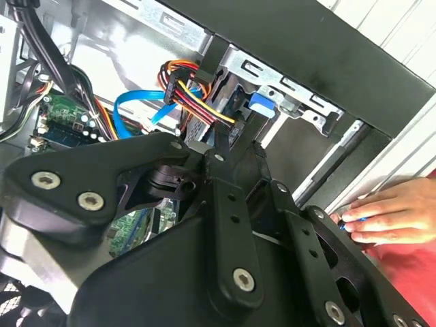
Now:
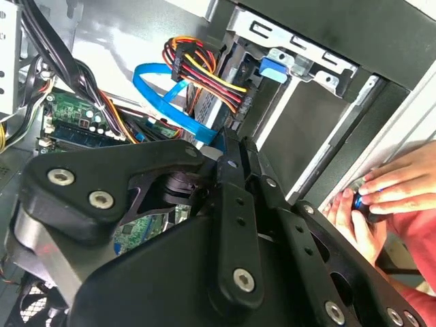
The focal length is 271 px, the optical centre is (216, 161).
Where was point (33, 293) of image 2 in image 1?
[7, 290]
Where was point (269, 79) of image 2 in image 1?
[257, 113]
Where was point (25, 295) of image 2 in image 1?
[0, 291]
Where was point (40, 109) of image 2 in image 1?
[36, 108]
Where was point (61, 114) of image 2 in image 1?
[56, 115]
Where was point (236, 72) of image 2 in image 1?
[227, 102]
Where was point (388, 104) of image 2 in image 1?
[371, 149]
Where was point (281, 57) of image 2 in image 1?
[270, 94]
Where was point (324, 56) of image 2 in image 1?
[312, 98]
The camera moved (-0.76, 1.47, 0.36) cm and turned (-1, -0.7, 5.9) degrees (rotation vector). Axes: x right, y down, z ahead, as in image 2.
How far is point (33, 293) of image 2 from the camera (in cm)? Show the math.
Match in image 1: (7, 290)
Lens distortion: small
With the camera's turn undone = (7, 290) rotated by (1, 0.7, -5.9) degrees = (28, 303)
Parallax in y = 303 - 293 = 10 px
Pixels from centre = 303 - 161 = 142 px
Depth = (focal length × move down - pixels from centre × move ahead) / parallax = (271 × 1.47 - 142 × 0.36) / 10 = (398.37 - 51.12) / 10 = 347.25 / 10 = 34.7 cm
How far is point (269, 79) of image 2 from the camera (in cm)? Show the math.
Match in image 1: (257, 113)
Lens distortion: small
With the camera's turn undone = (257, 113) rotated by (1, 0.7, -5.9) degrees = (255, 104)
Parallax in y = 104 - 79 = 25 px
Pixels from centre = 104 - 161 = -57 px
Depth = (focal length × move down - pixels from centre × move ahead) / parallax = (271 × 1.47 - (-57) × 0.36) / 25 = (398.37 - (-20.52)) / 25 = 418.89 / 25 = 16.8 cm
